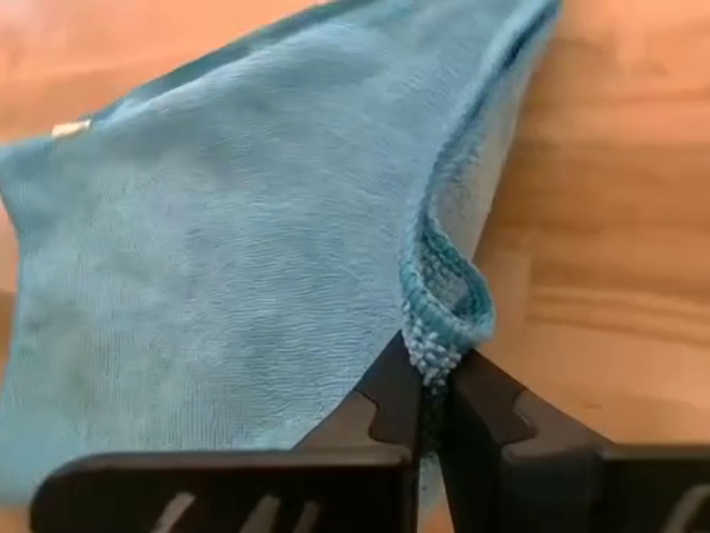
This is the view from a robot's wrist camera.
Is point [502, 80] nearer to the point the photo was taken from than point [355, 422]? Answer yes or no.
Answer:
No.
Would you say point [287, 132] lies more than 30 centimeters from where the camera is? Answer yes or no.
Answer:
No.
I'd like to know how much farther point [252, 427] is than point [512, 513] from where the camera is. (in centimetres)
Answer:
12.7 centimeters.
